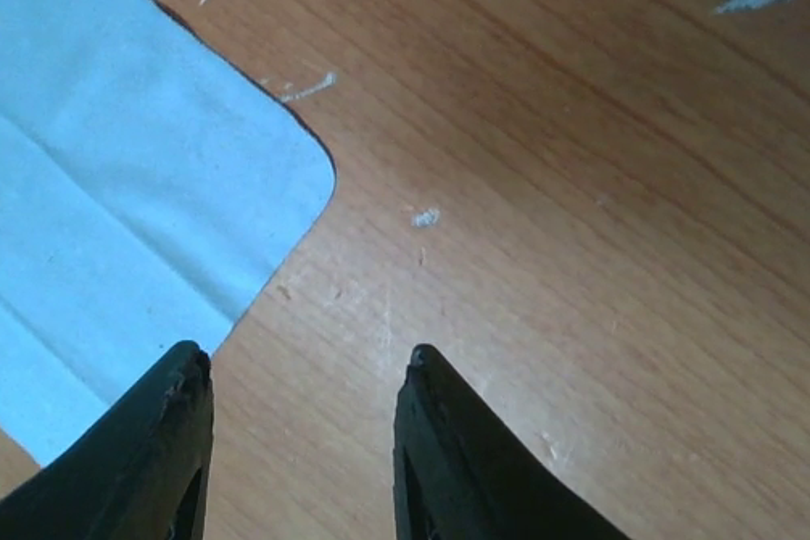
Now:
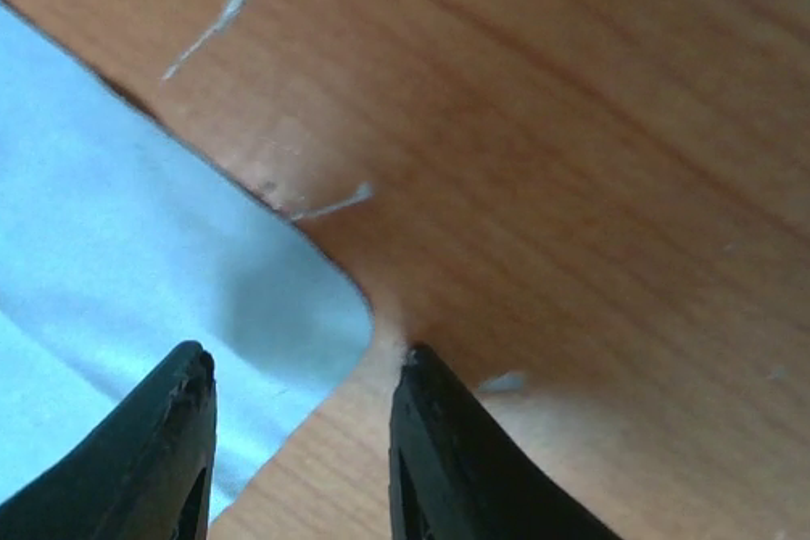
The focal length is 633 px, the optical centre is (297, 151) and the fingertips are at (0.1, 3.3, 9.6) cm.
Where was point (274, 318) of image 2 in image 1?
[267, 176]
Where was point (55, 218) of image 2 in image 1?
[119, 108]
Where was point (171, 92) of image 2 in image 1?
[204, 12]
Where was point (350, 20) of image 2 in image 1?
out of view
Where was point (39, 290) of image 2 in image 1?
[103, 164]
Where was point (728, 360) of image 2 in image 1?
[571, 192]
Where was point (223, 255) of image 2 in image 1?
[233, 130]
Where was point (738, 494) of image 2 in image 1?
[584, 296]
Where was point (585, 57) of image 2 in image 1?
out of view
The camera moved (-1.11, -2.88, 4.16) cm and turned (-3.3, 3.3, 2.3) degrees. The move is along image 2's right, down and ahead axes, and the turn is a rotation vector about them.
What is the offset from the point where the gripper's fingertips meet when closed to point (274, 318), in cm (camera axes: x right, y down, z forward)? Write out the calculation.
In image 1: (267, 176)
Lens distortion: small
Corrected for the turn = (267, 176) rotated by (3.3, -3.3, -2.3) degrees = (231, 141)
Disparity in y = 141 − 318 = -177 px
Pixels from centre = 141 − 151 = -10 px
Depth = (focal length × move down − pixels from centre × move ahead) / disparity = (633 × (-2.88) − (-10) × 4.16) / (-177) = (-1823.04 − (-41.6)) / (-177) = -1781.44 / (-177) = 10.1 cm
Right of the camera = (x − centre x) × depth / focal length = (274 − 297) × 10.1 / 633 = -0.4 cm
Down from the camera = (y − centre y) × depth / focal length = (318 − 151) × 10.1 / 633 = 2.7 cm
Offset = (right, down, depth) − fingertips = (-0.4, 2.7, 10.1) − (0.1, 3.3, 9.6) = (-0.5, -0.6, 0.5) cm
Would the fingertips close on that exact spot? maybe
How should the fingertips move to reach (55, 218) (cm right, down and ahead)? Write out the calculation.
In image 1: (119, 108)
Lens distortion: small
Corrected for the turn = (119, 108) rotated by (3.3, -3.3, -2.3) degrees = (76, 78)
Disparity in y = 78 − 218 = -140 px
Pixels from centre = 78 − 151 = -73 px
Depth = (focal length × move down − pixels from centre × move ahead) / disparity = (633 × (-2.88) − (-73) × 4.16) / (-140) = (-1823.04 − (-303.68)) / (-140) = -1519.36 / (-140) = 10.9 cm
Right of the camera = (x − centre x) × depth / focal length = (55 − 297) × 10.9 / 633 = -4.2 cm
Down from the camera = (y − centre y) × depth / focal length = (218 − 151) × 10.9 / 633 = 1.2 cm
Offset = (right, down, depth) − fingertips = (-4.2, 1.2, 10.9) − (0.1, 3.3, 9.6) = (-4.3, -2.1, 1.3) cm
Would the fingertips close on that exact spot? no
